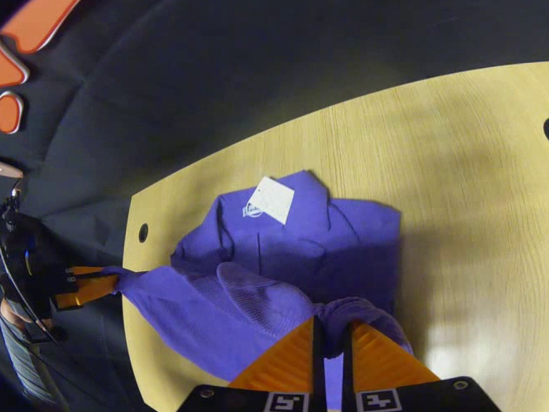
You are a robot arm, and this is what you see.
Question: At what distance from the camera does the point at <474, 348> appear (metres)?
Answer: 0.172m.

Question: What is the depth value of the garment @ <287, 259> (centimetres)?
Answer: 33.7cm.

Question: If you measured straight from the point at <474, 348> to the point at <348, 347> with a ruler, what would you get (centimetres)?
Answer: 19.5cm.

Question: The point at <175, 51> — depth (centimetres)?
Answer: 21.6cm.

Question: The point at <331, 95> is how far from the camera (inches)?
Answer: 13.7in.

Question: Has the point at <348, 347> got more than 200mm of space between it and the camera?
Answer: No.

